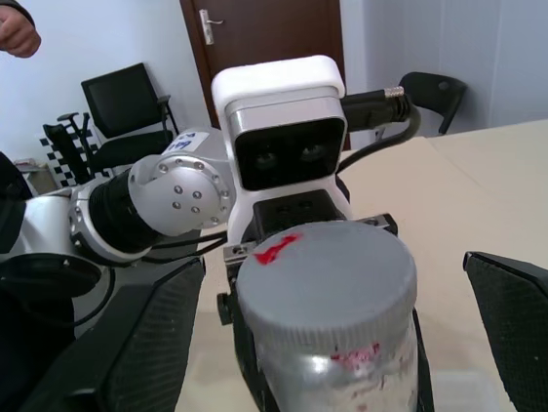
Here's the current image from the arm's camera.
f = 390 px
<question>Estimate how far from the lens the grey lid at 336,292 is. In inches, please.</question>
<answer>The depth is 3.5 in.</answer>
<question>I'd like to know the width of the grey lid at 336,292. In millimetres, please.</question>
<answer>About 43 mm across.</answer>
